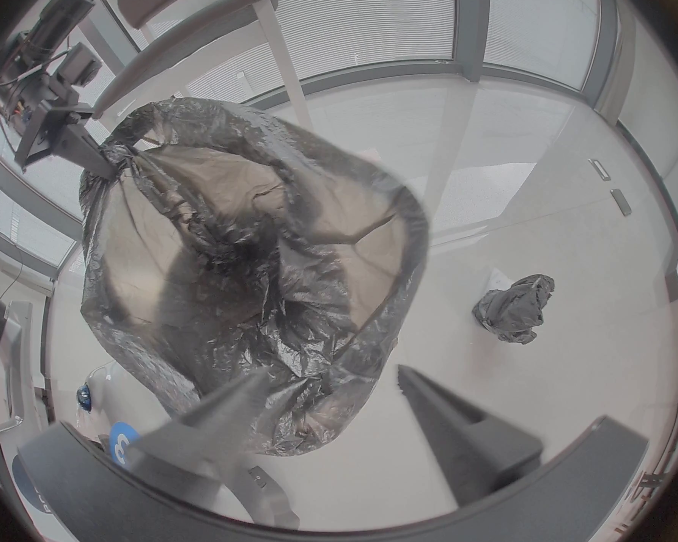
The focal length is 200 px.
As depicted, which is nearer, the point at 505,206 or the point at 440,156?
the point at 505,206

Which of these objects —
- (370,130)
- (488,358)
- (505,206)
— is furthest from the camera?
(370,130)

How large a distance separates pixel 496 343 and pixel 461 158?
47.5 cm

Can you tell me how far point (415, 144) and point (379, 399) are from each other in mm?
645

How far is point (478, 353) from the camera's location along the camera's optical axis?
30.1cm

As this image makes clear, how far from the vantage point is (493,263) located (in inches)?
13.75

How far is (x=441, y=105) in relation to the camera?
1.824ft

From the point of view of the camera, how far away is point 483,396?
0.889 ft

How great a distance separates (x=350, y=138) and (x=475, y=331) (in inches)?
24.26

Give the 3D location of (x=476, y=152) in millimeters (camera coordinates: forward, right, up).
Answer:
(454, 410, 347)

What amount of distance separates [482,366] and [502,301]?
0.15 metres

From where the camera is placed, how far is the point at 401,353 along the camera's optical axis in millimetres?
329

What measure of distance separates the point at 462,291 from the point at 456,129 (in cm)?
54.6

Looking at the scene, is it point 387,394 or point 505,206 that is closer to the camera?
point 387,394

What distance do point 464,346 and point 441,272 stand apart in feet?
0.49

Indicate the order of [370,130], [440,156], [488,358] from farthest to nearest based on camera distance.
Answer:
[370,130] → [440,156] → [488,358]

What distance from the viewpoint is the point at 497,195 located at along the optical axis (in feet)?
1.31

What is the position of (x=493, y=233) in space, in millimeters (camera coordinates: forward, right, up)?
(370, 345, 82)

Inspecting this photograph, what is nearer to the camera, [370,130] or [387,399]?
[387,399]

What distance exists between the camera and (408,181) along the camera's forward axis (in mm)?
465

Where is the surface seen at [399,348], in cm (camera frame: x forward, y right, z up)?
(33.7, 11.1, -14.1)

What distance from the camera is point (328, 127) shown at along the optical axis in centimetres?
59.1

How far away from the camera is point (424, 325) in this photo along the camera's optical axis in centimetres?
33.8
